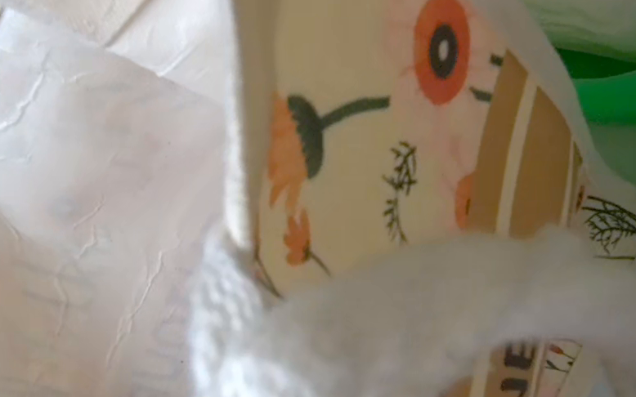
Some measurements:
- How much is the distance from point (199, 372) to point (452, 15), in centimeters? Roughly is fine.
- 9 centimeters
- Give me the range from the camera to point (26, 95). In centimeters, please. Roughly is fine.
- 21 centimeters
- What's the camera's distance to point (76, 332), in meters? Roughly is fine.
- 0.24 meters
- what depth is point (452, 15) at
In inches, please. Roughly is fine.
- 5 inches
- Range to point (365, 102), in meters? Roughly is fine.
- 0.11 meters
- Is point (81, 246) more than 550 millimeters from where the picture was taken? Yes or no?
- no
